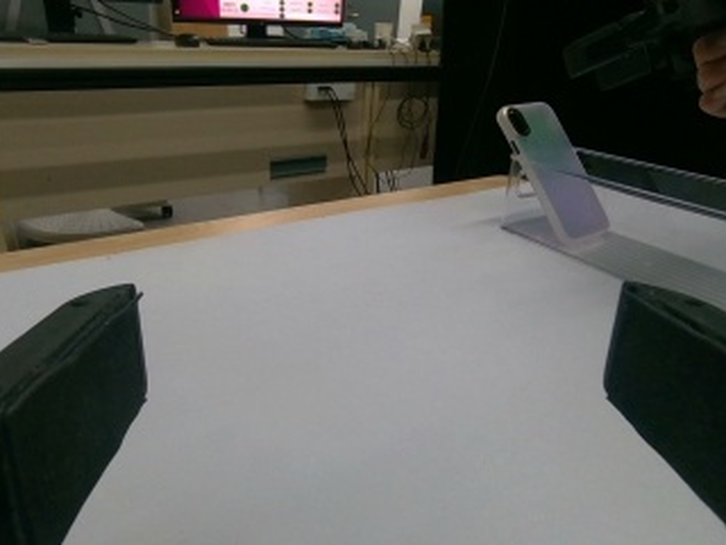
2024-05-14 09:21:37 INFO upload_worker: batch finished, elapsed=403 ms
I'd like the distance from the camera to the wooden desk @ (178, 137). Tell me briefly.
135.6 centimeters from the camera.

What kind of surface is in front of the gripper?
A white tabletop with a light wood edge

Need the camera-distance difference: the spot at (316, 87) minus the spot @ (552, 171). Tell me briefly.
Looks like 105.3 centimeters.

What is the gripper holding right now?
Nothing

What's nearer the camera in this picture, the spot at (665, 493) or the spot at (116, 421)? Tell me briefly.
The spot at (116, 421).

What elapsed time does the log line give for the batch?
The log line gives an elapsed time of 403 ms.

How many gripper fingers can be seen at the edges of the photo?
Two gripper fingers are visible.

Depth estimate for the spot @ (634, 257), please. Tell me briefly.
Maybe 44.4 centimeters.

